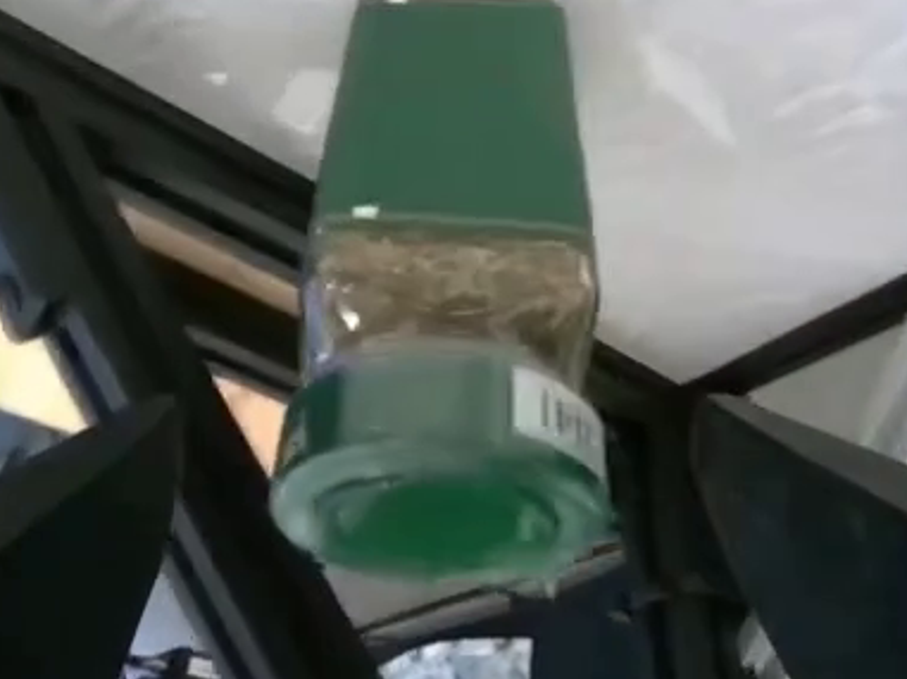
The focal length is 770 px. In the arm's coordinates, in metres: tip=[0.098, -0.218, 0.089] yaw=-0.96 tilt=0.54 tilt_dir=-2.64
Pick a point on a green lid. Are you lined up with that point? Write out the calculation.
Green lid: at (436, 489)
Where the gripper would land: (442, 425)
Offset right in the picture ~ 0.000 m
Offset up in the picture ~ 0.000 m
Picture right, in the arm's axes = (cos(yaw), sin(yaw)) = (cos(-0.96), sin(-0.96)) = (0.574, -0.819)
Picture up, in the arm's axes = (-sin(yaw), cos(yaw)) = (0.819, 0.574)
Move = offset right * picture right + offset up * picture up = 0.000 * (0.574, -0.819) + 0.000 * (0.819, 0.574) = (0.000, 0.000) m
Target = tip + move = (0.098, -0.218) + (0.000, 0.000) = (0.098, -0.218) m
Length of the move = sqrt(0.000**2 + 0.000**2) = 0.000 m
Lined up (within 0.02 m)? 0.000 < 0.02, so yes
